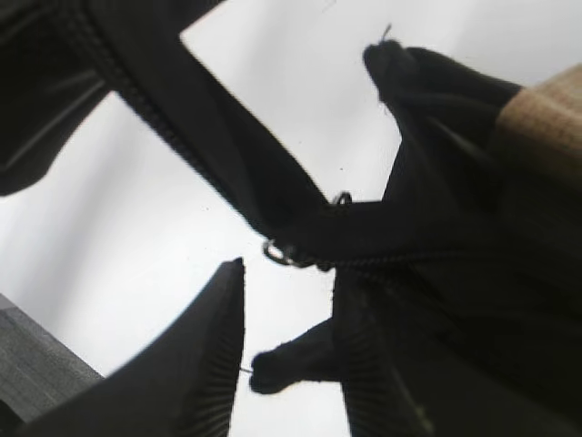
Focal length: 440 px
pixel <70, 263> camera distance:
40 centimetres.
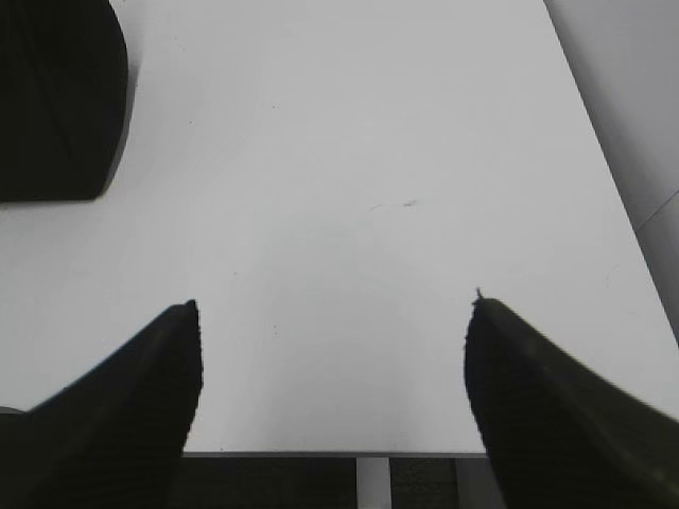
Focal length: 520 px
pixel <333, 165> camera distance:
41 centimetres.
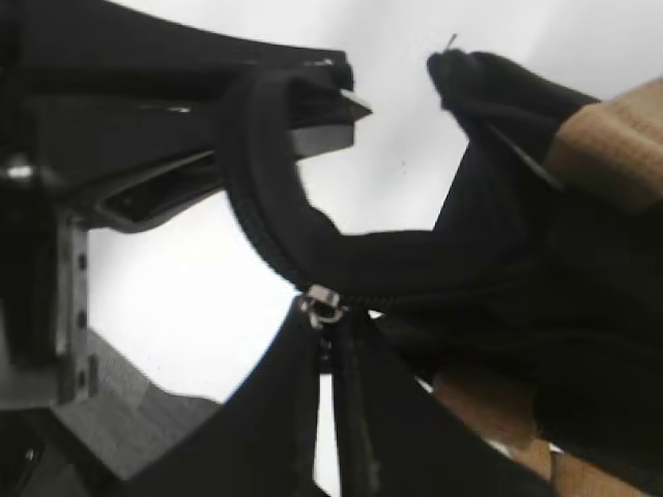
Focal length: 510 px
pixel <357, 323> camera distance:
10 centimetres.
